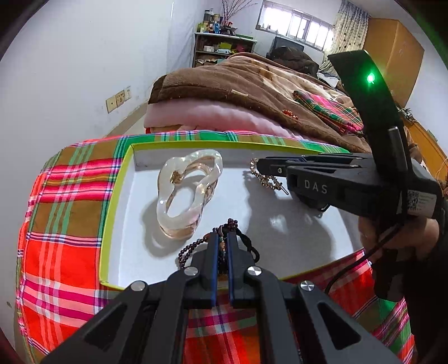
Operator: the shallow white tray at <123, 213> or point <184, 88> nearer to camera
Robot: the shallow white tray at <123, 213>
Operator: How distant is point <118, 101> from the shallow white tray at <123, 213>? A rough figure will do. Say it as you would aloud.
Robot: forty-two inches
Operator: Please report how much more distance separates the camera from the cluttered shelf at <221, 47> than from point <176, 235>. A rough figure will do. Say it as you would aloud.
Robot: fifty-eight inches
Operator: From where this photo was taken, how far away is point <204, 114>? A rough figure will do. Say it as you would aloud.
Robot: fourteen inches
